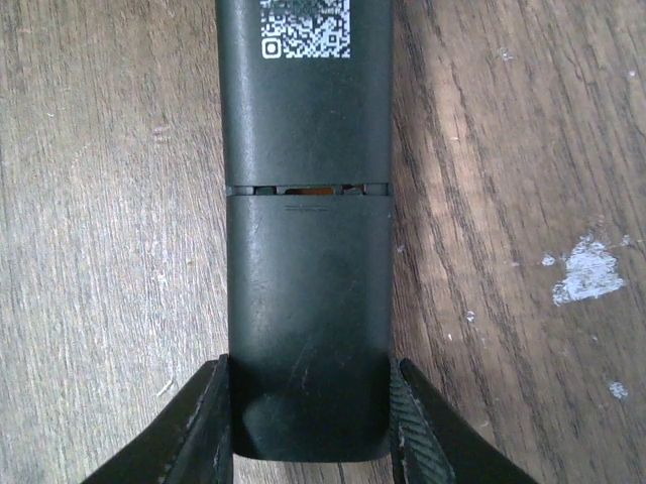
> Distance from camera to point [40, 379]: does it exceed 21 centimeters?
Nope
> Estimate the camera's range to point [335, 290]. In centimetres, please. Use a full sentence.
The estimated depth of point [335, 290] from the camera is 8.6 centimeters.
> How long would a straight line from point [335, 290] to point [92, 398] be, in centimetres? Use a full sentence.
Point [335, 290] and point [92, 398] sit about 8.3 centimeters from each other.
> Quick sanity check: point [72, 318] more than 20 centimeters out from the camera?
Nope
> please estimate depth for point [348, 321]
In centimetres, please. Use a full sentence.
Point [348, 321] appears at a camera distance of 8.7 centimeters.
